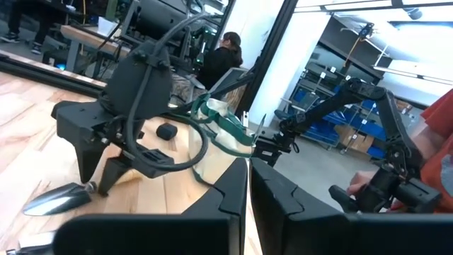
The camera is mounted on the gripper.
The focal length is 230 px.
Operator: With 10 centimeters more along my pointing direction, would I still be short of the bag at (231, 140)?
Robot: yes
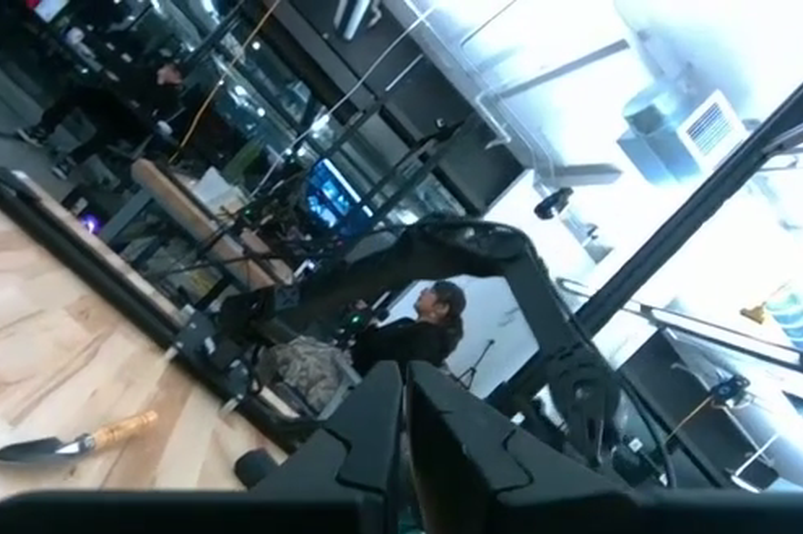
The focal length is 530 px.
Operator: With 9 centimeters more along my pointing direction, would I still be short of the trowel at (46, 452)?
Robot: yes
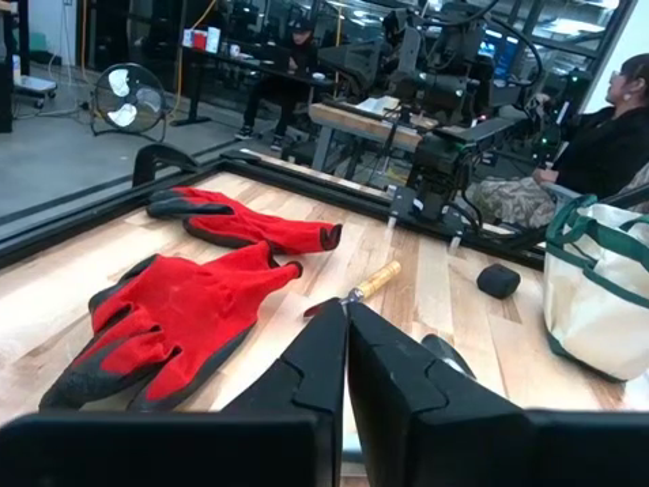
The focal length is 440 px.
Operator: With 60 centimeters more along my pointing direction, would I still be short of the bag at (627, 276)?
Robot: no
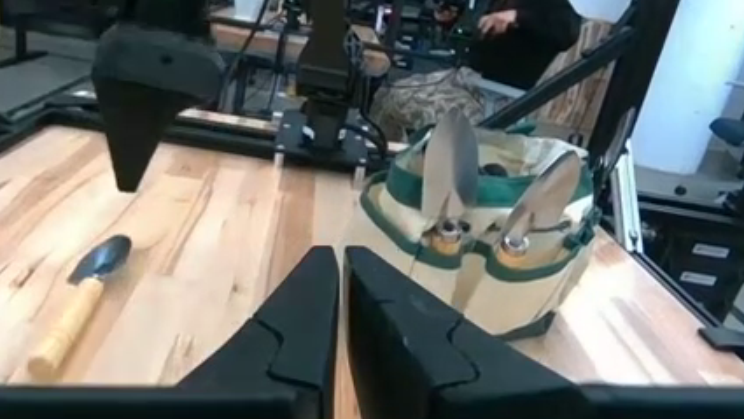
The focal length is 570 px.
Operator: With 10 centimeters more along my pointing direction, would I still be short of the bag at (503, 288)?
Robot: yes
